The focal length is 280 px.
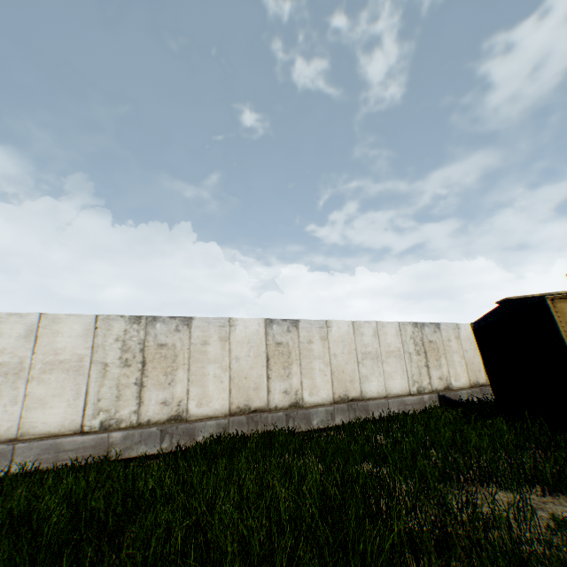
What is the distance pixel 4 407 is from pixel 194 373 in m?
4.23

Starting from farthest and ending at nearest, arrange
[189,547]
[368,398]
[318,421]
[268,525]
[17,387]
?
[368,398], [318,421], [17,387], [268,525], [189,547]

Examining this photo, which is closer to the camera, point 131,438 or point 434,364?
point 131,438

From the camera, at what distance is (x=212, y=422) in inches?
322

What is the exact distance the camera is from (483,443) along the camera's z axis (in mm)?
6234

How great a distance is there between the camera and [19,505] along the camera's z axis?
454cm

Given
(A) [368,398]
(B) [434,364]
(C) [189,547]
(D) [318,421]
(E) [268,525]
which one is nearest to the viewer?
(C) [189,547]

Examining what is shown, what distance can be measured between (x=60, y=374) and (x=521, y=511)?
9.45 m

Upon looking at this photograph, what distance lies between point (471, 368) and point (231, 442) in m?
11.7

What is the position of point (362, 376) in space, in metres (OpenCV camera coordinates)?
(2.99, 3.53, 10.70)

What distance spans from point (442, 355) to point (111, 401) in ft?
41.9

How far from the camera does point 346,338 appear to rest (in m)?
10.9

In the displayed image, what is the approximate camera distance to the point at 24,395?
22.1ft

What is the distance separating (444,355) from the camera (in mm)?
12727

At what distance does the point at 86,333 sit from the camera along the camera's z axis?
7574 mm

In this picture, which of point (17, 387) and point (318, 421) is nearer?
point (17, 387)

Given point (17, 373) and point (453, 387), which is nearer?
point (17, 373)

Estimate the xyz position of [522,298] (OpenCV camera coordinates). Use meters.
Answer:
(7.28, 0.45, 8.65)

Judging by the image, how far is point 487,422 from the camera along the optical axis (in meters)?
8.33

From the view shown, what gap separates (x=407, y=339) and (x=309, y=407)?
5429 millimetres

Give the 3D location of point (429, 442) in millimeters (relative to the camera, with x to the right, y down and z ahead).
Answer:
(3705, 4043, 7207)

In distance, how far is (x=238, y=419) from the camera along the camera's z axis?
8.49 m

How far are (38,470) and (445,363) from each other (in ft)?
46.6
